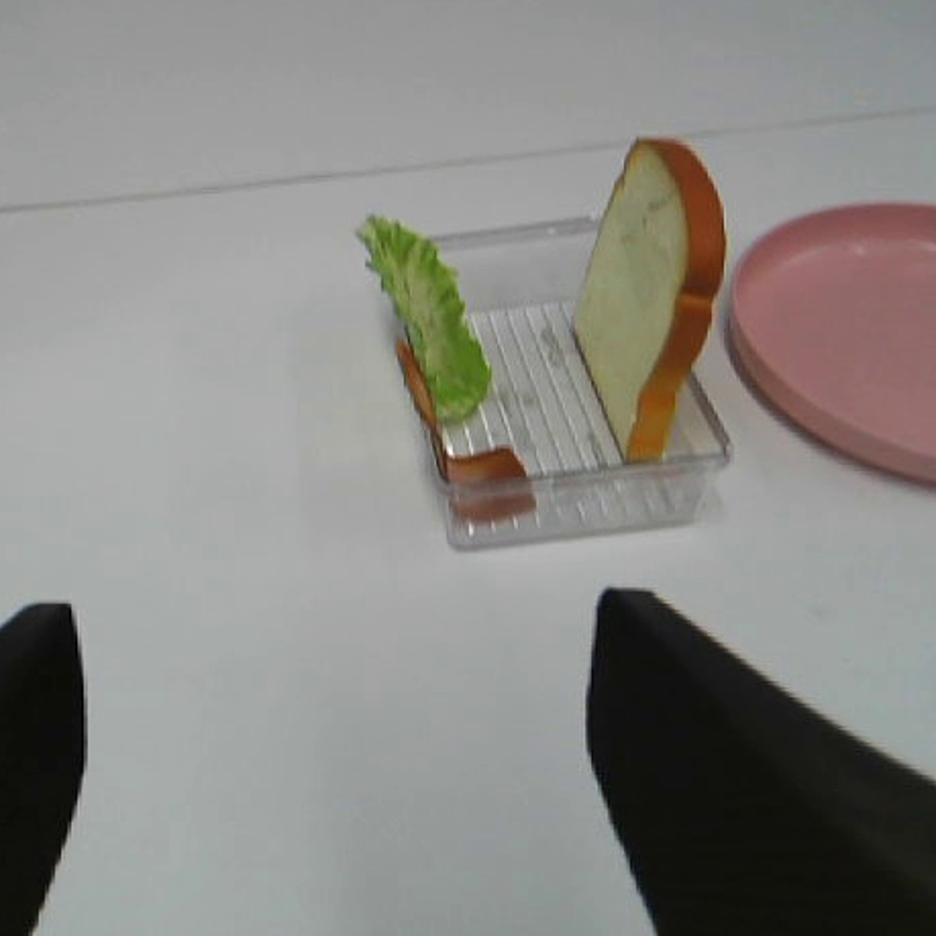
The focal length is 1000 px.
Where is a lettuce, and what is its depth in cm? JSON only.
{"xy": [421, 288], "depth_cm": 56.3}
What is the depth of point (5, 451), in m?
0.549
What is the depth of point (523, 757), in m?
0.408
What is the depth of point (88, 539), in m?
0.502
